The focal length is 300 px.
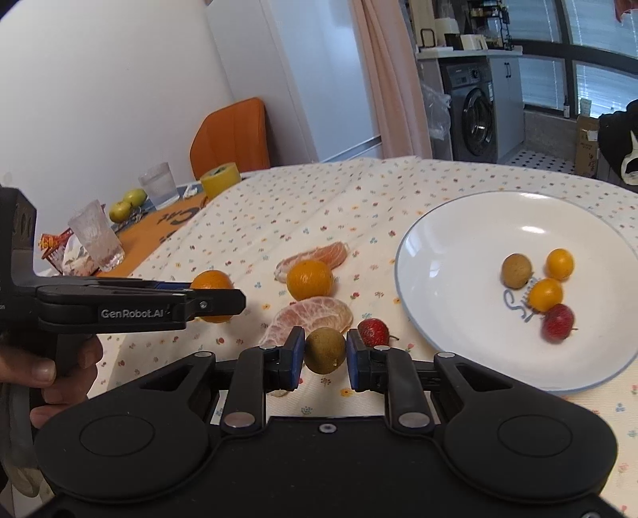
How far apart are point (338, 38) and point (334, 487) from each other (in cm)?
117.9

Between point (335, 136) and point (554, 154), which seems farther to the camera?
point (554, 154)

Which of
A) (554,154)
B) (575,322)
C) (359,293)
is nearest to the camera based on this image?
(575,322)

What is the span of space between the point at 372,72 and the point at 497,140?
124.5cm

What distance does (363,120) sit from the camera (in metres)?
1.064

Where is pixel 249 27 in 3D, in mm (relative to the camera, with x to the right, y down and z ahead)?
(-284, -857, 800)

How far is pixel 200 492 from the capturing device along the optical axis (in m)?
0.035

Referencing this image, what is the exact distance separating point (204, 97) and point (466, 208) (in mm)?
1331

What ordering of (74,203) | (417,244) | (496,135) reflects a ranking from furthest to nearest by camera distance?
(496,135) → (74,203) → (417,244)

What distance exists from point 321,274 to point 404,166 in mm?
287

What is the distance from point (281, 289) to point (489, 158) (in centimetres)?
194.5

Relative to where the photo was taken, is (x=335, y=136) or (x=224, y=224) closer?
(x=224, y=224)

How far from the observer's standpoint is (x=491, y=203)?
0.805ft

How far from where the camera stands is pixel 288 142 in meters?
1.062

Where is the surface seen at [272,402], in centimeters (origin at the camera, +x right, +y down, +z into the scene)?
(-3.8, 9.5, 18.6)

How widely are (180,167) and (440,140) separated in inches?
49.94

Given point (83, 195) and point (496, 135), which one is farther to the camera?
point (496, 135)

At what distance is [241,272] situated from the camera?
1.050 feet

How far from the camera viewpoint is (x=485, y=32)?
166.5 cm

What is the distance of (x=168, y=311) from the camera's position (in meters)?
0.138

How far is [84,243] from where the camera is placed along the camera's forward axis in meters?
0.410

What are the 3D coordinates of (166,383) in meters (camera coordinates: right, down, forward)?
(-0.047, 0.035, 0.073)

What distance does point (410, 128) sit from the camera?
3.674 feet
